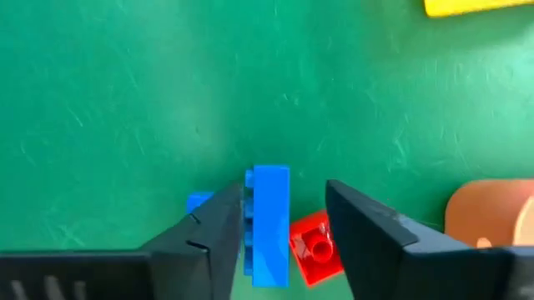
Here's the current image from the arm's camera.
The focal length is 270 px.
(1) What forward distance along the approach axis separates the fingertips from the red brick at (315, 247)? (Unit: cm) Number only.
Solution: 3.3
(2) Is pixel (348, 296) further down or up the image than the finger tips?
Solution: down
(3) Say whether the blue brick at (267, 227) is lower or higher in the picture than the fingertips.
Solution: lower
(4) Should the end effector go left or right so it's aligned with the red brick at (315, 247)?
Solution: right
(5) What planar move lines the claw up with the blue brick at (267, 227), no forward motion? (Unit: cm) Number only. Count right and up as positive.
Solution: -1.0, -1.5
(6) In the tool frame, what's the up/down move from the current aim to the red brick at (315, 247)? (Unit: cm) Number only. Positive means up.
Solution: -5.3
